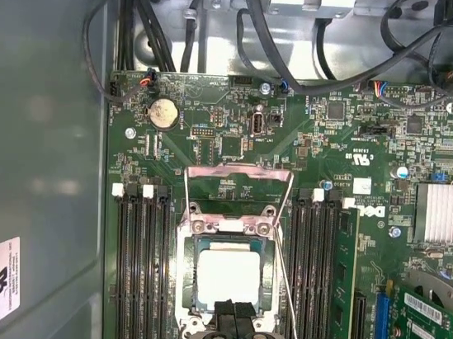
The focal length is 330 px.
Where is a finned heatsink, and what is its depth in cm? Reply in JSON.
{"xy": [448, 209], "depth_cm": 23.1}
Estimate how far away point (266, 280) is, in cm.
24.0
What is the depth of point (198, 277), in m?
0.23
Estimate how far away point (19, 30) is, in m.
0.13
